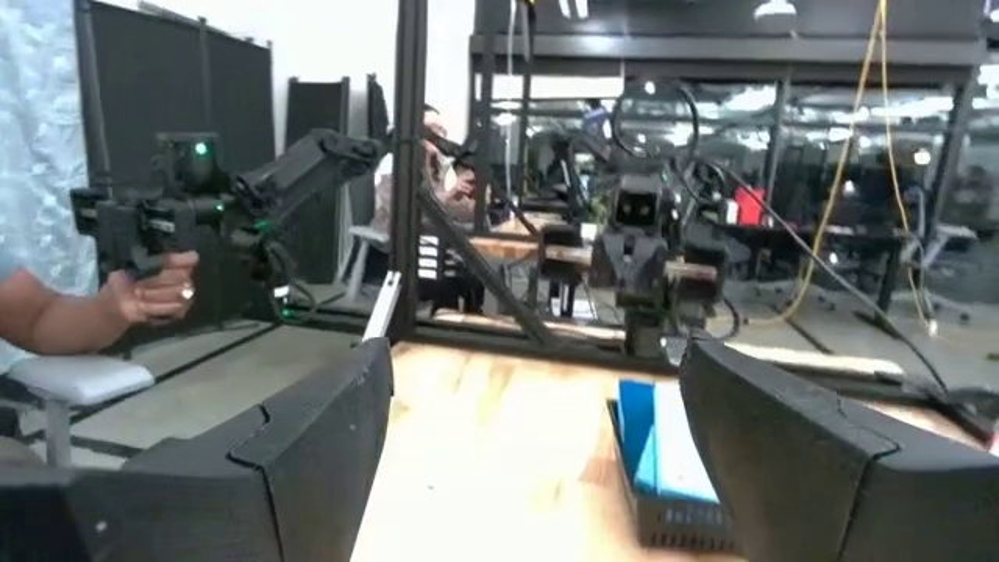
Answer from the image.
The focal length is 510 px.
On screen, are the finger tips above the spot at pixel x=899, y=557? Yes.
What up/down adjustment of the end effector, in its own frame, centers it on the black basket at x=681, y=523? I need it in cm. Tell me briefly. You'd move 24.1cm down.
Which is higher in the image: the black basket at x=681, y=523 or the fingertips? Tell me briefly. In the image, the fingertips appear higher than the black basket at x=681, y=523.
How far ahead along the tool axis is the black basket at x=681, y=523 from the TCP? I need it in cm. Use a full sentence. Measured along the approach axis, the fingertips are short of the black basket at x=681, y=523 by 18.5cm.
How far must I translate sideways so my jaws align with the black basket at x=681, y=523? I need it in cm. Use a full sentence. The off-center distance of the black basket at x=681, y=523 from the gripper centerline is 12.3cm right.
